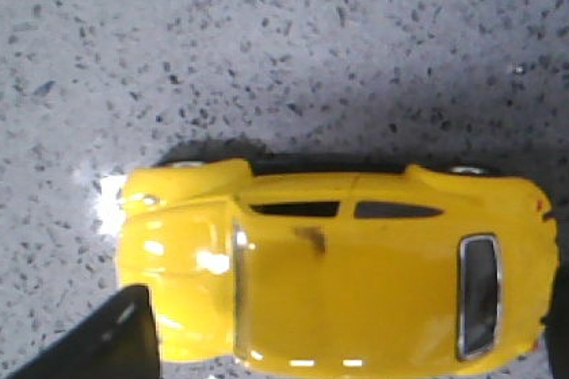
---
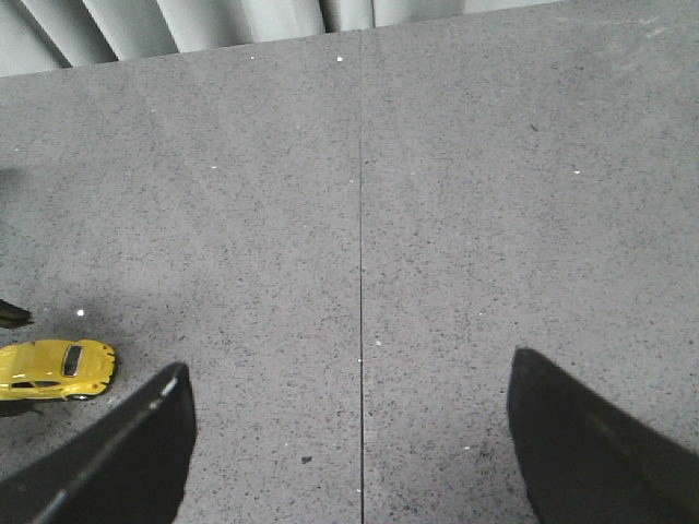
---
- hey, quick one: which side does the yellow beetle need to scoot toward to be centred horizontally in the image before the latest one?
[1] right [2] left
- [2] left
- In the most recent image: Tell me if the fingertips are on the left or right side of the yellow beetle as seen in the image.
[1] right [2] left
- [1] right
